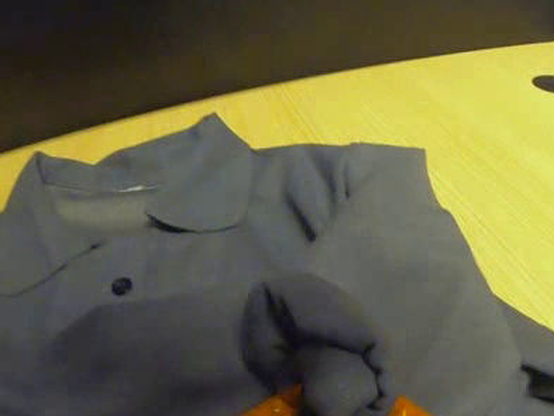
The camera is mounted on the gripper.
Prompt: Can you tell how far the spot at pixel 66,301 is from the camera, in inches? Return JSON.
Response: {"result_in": 10.2}

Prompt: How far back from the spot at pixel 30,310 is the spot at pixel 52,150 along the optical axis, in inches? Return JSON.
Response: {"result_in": 6.9}

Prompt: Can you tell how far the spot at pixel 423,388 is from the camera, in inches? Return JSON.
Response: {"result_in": 6.2}

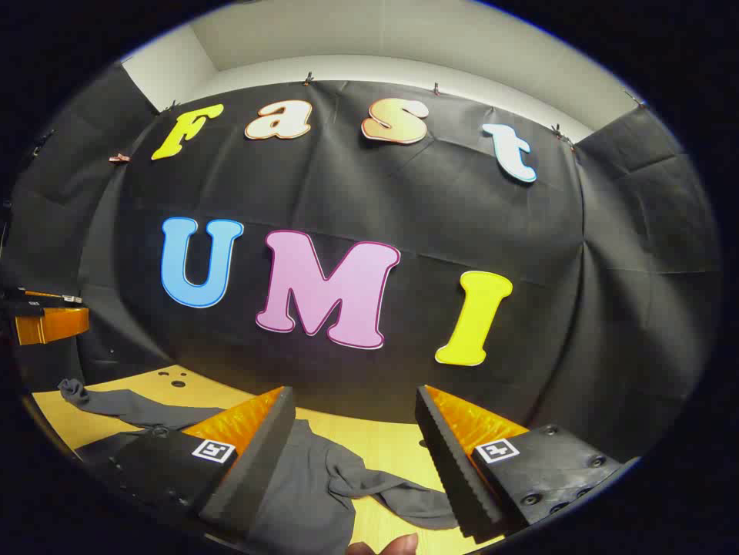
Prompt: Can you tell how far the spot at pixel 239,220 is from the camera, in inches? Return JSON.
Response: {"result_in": 23.9}

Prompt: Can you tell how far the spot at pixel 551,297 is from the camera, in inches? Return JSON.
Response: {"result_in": 24.3}

